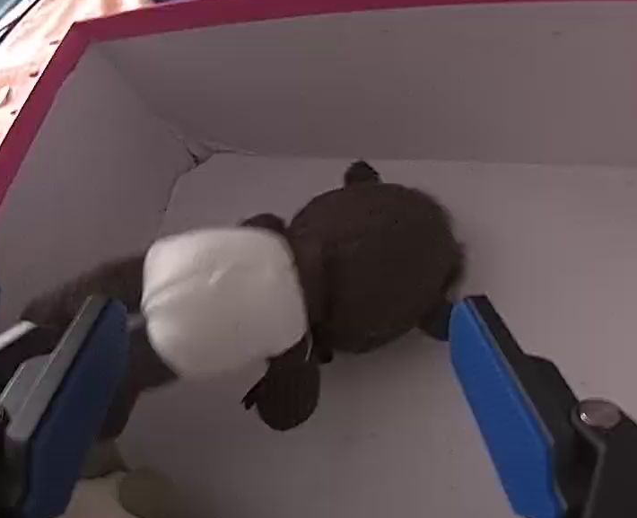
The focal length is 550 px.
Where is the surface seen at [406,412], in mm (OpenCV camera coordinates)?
(33, 58, 198)

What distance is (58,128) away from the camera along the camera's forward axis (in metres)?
0.203

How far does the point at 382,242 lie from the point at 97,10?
1.222 feet

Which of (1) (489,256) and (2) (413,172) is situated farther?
(2) (413,172)

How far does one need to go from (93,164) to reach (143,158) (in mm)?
31

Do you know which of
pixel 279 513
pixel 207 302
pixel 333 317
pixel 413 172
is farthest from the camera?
pixel 413 172

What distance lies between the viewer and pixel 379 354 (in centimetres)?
21.1

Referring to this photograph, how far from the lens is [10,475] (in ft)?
0.222

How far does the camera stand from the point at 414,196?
18.1cm

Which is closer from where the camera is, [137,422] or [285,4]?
[285,4]

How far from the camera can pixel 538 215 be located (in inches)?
8.19

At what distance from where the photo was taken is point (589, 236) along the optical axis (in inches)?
7.75

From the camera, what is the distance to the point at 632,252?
0.618 ft

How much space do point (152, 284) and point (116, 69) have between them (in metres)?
0.117

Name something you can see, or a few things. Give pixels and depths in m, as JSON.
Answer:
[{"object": "brown plush bear", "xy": [353, 267], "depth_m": 0.171}]

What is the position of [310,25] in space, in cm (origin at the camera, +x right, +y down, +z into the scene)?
(-0.2, -7.5, 16.7)

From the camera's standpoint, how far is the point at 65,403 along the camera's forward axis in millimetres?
83

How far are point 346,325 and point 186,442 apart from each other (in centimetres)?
10.0
